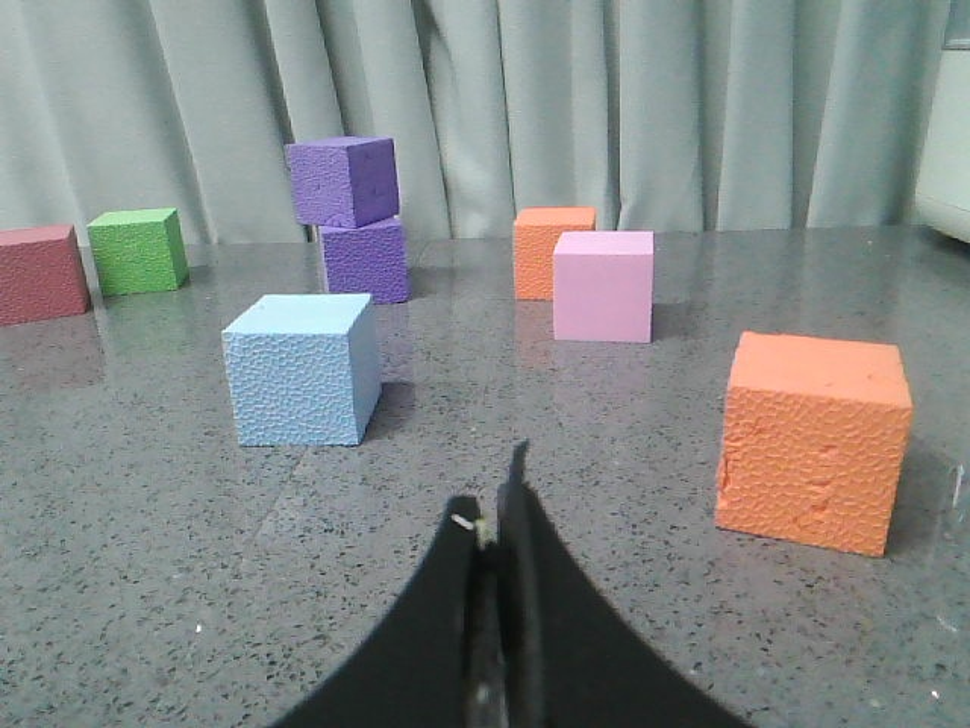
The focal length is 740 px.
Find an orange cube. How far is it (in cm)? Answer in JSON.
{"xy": [816, 408], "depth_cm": 25.9}
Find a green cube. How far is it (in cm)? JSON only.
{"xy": [137, 243], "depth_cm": 61.5}
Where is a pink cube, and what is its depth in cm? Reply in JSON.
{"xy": [600, 269], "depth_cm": 46.3}
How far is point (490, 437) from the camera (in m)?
0.367
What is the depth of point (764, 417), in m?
0.267
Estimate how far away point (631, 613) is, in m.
0.248
